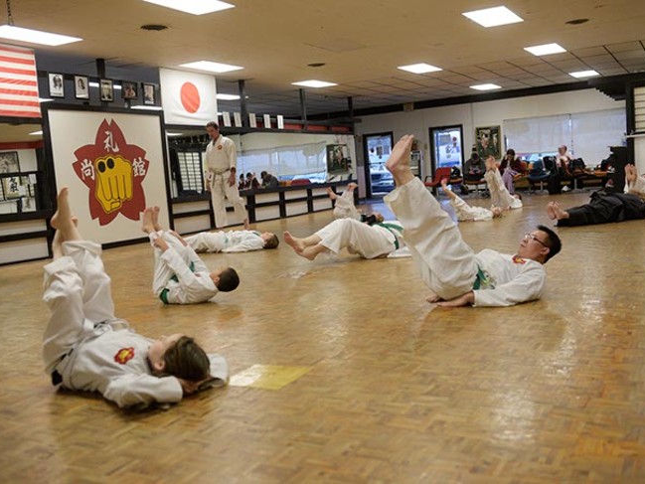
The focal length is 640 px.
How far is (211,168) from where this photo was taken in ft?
34.0

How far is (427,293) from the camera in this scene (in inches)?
171

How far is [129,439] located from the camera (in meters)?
2.16

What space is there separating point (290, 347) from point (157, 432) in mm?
1109

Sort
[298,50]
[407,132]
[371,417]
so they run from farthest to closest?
1. [407,132]
2. [298,50]
3. [371,417]

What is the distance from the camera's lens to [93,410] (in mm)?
2470

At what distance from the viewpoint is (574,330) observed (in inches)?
126

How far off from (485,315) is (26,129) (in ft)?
25.9

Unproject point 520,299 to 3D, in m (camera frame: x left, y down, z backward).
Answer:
(-1.17, 0.34, -3.81)

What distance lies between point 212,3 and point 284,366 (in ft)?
18.3

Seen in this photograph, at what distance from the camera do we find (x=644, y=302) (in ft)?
12.0

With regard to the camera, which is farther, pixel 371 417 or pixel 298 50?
pixel 298 50

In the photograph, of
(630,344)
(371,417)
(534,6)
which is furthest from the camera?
(534,6)

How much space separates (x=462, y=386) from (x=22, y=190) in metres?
10.3

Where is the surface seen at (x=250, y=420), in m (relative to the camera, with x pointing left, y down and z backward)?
(0.25, 0.63, -2.26)

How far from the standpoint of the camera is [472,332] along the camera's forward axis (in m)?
3.27

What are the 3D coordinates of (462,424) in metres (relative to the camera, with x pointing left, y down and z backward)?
(-0.46, 0.59, -2.09)

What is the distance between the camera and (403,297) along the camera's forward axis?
4.29m

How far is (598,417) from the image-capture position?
2.08 meters

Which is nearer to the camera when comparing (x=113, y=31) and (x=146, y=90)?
(x=113, y=31)

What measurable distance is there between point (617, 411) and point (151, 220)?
308 centimetres

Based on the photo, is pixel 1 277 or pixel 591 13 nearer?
pixel 1 277

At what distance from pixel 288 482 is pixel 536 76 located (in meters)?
15.9
